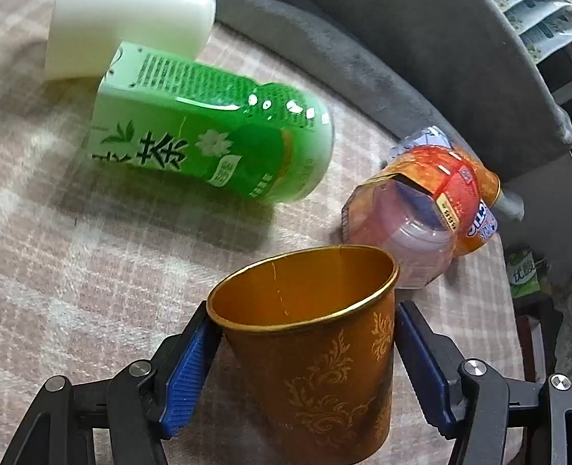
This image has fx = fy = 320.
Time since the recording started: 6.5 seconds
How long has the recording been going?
6.5 seconds
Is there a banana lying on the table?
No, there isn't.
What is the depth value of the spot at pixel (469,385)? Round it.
Around 7 cm
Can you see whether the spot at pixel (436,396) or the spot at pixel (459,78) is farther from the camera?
The spot at pixel (459,78)
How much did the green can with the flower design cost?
Can't tell from the photo.
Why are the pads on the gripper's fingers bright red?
The pads aren't red; they are blue.
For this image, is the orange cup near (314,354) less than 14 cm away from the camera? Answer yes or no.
Yes
